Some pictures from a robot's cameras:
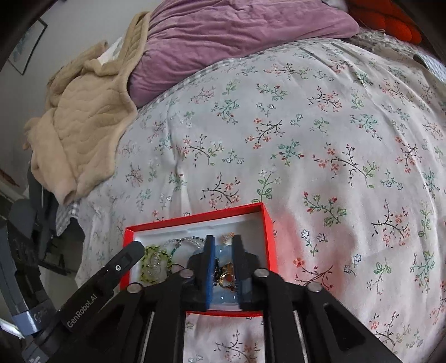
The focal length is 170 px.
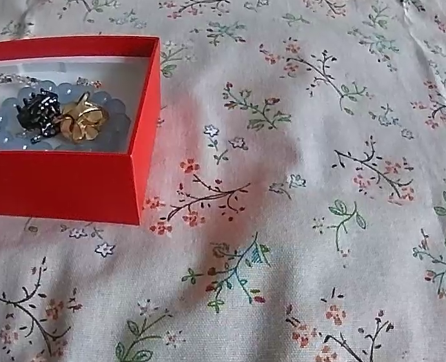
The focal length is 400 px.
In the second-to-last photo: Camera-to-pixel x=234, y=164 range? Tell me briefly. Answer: Roughly 23.3 cm.
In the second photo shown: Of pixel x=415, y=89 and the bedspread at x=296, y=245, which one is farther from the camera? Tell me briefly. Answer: I'd go with pixel x=415, y=89.
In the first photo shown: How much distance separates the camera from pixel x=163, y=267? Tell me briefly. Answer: The camera is 17.3 cm from pixel x=163, y=267.
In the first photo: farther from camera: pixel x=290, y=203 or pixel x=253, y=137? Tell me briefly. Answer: My answer is pixel x=253, y=137.
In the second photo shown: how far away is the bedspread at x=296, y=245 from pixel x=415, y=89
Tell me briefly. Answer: About 18.6 cm apart.
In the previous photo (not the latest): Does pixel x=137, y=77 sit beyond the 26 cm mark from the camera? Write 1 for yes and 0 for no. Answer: 1
